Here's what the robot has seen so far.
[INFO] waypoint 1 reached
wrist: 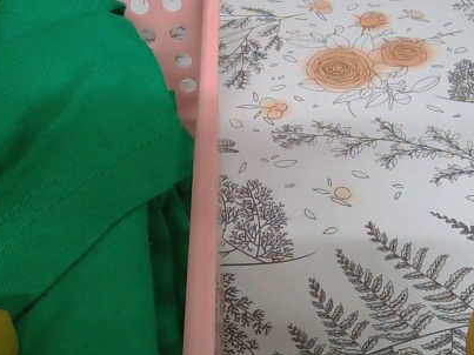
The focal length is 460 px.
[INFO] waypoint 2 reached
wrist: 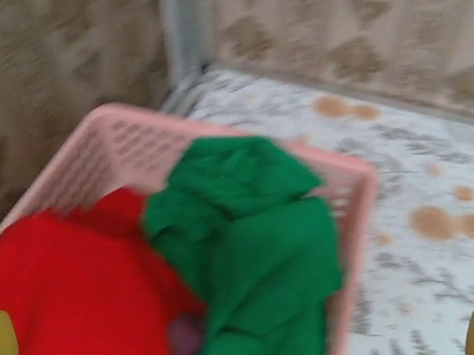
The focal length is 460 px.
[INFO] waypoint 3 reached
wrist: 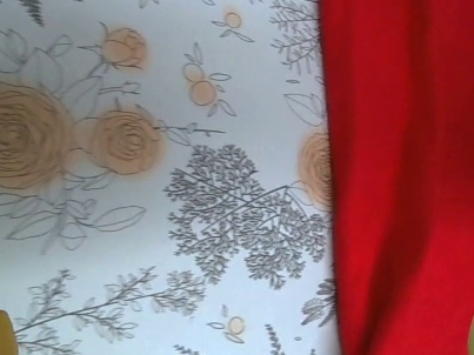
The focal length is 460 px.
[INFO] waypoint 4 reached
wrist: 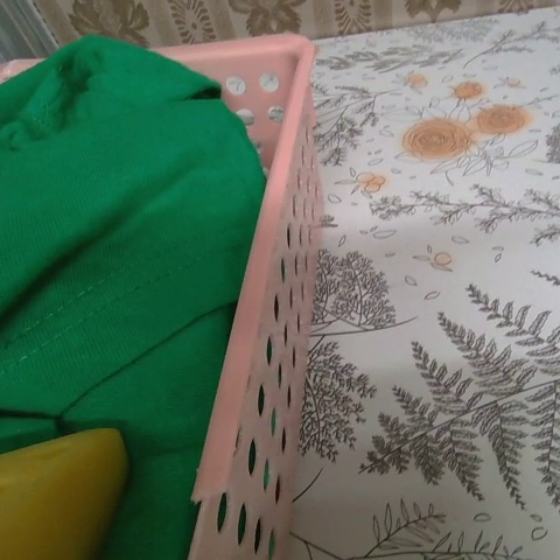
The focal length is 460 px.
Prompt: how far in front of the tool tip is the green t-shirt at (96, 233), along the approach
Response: 1.4 inches

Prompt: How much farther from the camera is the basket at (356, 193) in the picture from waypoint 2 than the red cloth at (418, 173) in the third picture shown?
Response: 4.7 inches

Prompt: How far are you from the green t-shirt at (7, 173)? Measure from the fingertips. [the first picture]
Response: 2.7 inches

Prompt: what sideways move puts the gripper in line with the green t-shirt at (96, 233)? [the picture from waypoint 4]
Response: left: 2.5 inches

